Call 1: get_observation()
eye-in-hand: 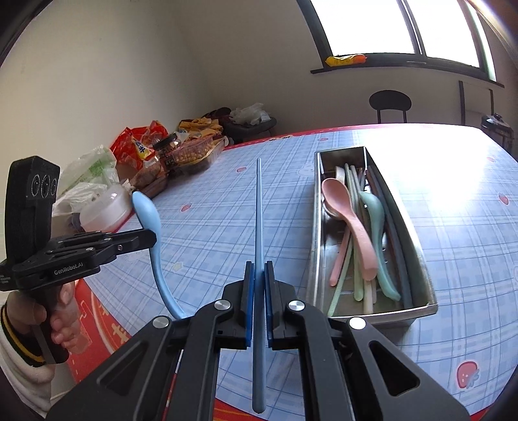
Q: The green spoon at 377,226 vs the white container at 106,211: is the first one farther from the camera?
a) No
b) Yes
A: a)
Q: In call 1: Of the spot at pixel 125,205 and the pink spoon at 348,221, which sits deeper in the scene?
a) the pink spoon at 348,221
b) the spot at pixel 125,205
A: b)
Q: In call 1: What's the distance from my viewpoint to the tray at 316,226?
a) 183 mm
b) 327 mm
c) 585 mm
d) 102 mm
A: a)
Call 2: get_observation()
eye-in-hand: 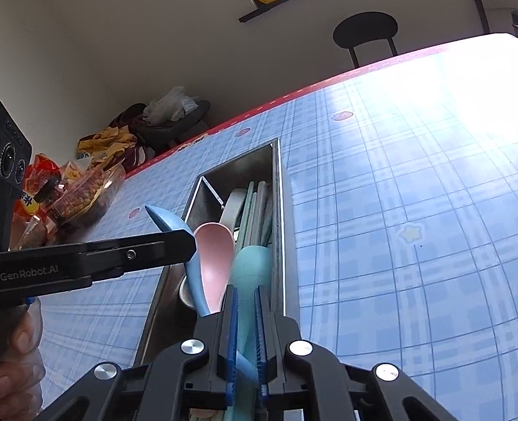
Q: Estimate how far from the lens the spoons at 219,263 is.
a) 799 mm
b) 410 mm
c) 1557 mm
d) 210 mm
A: d)
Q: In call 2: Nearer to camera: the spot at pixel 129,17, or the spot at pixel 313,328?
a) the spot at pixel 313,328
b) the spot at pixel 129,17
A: a)
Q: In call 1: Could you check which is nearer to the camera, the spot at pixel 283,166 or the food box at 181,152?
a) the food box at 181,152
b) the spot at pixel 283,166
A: b)
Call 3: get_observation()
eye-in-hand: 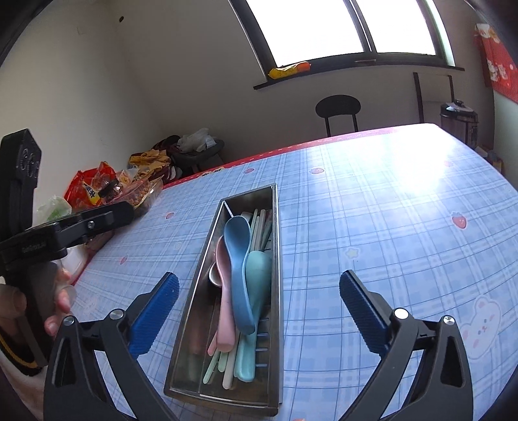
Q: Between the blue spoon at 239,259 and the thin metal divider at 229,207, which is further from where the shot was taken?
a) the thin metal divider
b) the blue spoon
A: a)
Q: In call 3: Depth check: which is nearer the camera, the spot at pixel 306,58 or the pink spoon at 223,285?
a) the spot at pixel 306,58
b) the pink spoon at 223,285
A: b)
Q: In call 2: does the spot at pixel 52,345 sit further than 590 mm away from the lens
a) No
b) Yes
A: a)
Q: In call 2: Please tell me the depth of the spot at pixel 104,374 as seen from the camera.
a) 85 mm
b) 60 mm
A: b)
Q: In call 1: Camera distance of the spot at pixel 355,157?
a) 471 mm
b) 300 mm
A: b)
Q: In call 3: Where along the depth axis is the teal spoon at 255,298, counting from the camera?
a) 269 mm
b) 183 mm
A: b)
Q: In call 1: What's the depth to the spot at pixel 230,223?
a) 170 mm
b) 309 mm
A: b)
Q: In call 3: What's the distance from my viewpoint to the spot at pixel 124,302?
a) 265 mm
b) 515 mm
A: a)
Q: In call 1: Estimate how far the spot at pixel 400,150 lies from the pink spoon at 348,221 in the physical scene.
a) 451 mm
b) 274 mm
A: b)
